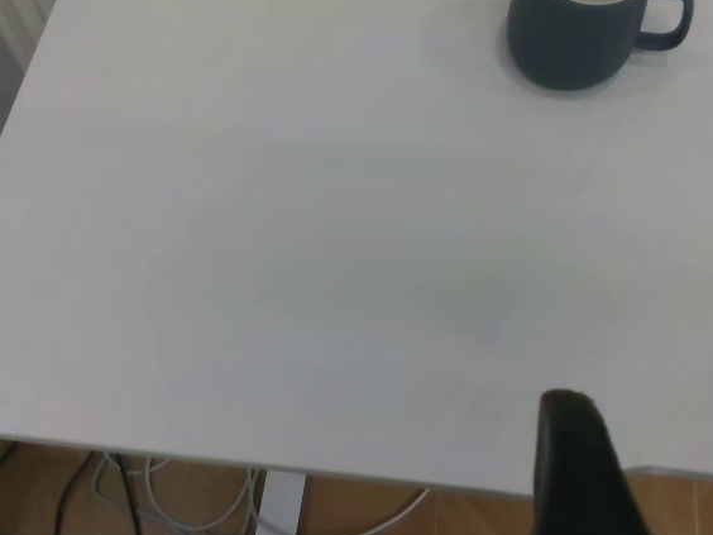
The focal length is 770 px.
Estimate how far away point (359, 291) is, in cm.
49.1
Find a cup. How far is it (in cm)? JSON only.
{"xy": [577, 6], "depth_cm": 49.0}
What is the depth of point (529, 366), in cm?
47.1
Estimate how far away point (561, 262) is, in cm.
50.4
